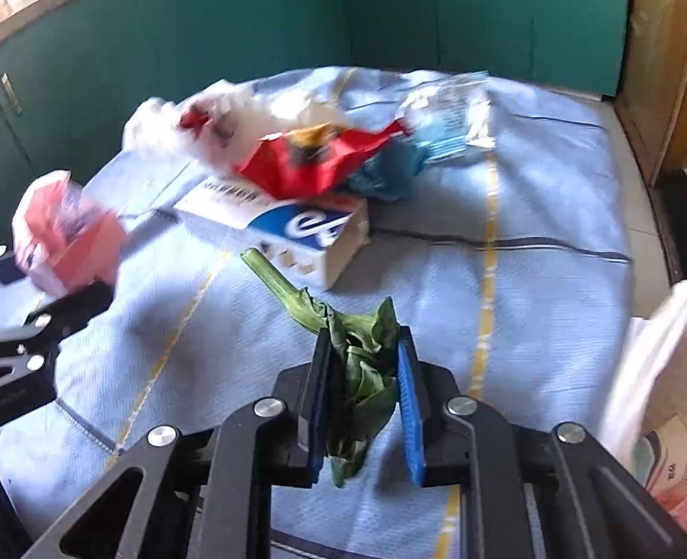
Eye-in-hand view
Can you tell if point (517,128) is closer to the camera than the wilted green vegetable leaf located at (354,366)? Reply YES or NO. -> NO.
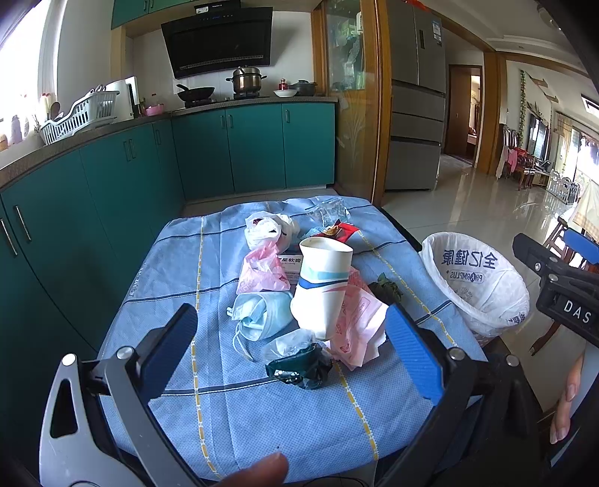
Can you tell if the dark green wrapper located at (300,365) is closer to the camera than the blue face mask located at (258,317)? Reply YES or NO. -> YES.
